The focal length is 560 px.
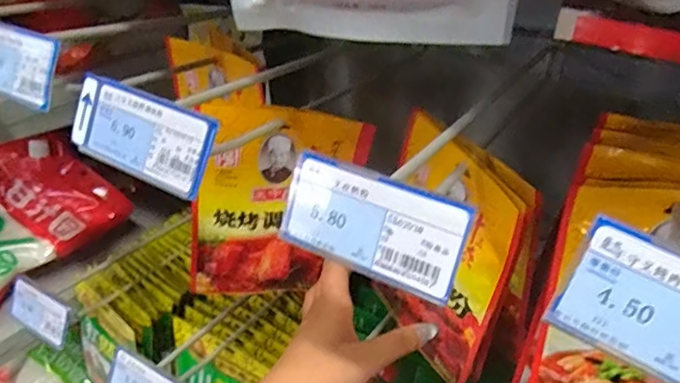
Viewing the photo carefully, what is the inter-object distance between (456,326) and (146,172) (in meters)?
0.221

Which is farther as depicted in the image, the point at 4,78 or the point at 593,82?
the point at 593,82

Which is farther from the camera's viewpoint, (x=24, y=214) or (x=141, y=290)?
(x=24, y=214)

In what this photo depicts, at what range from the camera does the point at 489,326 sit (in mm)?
356

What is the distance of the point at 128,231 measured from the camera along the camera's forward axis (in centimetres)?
77.2

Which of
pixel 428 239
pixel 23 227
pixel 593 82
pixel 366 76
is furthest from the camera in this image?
pixel 23 227

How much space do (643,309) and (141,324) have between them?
51.2 centimetres

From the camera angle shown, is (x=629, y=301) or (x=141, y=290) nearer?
(x=629, y=301)

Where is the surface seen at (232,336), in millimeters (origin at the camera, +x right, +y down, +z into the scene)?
(-107, 143, 552)

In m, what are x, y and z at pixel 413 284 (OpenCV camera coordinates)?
(0.029, 0.037, 0.223)

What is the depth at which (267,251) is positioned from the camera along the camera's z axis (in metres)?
0.437

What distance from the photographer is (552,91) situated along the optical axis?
50.0 cm

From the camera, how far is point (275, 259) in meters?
0.443

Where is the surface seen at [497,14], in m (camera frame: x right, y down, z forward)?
(0.074, -0.083, 0.263)

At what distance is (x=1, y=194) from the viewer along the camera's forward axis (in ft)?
2.203

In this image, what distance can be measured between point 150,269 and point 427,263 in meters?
0.494

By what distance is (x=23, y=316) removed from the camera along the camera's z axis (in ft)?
1.735

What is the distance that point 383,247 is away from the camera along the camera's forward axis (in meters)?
0.227

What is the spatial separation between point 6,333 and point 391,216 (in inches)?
22.07

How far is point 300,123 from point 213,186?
0.077 metres

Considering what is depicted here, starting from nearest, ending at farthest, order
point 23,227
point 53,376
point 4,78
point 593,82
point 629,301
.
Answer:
1. point 629,301
2. point 4,78
3. point 593,82
4. point 23,227
5. point 53,376

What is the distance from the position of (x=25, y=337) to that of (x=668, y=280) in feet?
2.098

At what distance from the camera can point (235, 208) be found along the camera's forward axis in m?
0.411
